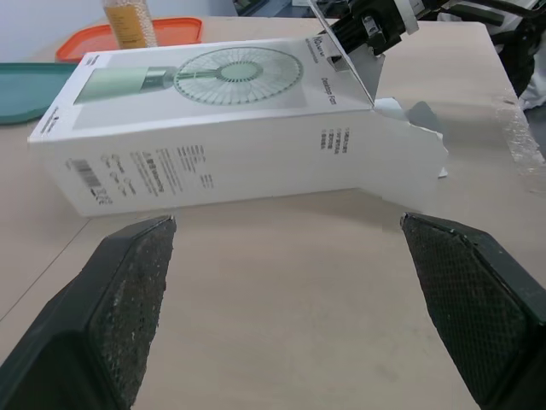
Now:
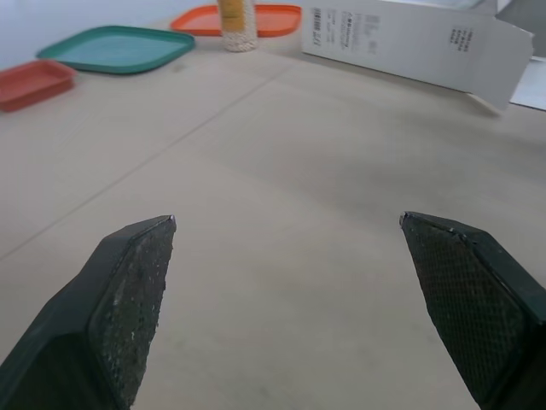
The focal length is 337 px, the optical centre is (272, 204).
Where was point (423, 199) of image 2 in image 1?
[387, 205]
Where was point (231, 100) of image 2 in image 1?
hidden
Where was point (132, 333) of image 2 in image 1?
on the gripper
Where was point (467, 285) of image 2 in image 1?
on the gripper
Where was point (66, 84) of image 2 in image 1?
out of view
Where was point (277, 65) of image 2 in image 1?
hidden
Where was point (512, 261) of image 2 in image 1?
on the gripper
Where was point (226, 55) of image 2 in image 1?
hidden
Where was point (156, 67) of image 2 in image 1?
hidden
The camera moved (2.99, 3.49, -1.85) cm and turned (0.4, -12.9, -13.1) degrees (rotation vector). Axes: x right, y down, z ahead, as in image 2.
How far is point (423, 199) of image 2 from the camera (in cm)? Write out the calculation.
In image 1: (387, 205)
Lens distortion: small
Corrected for the turn = (387, 205) rotated by (-0.4, 12.9, 13.1) degrees = (476, 246)
Parallax in x = 476 − 423 = 53 px
Pixels from centre = 476 − 272 = 204 px
Depth = (focal length × move right − pixels from centre × move ahead) / parallax = (337 × 2.99 − 204 × (-1.85)) / 53 = (1007.63 − (-377.4)) / 53 = 1385.03 / 53 = 26.1 cm
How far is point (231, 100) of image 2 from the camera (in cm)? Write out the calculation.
In image 1: hidden, so can't triangulate
Depth by eye ≈ 41.5 cm
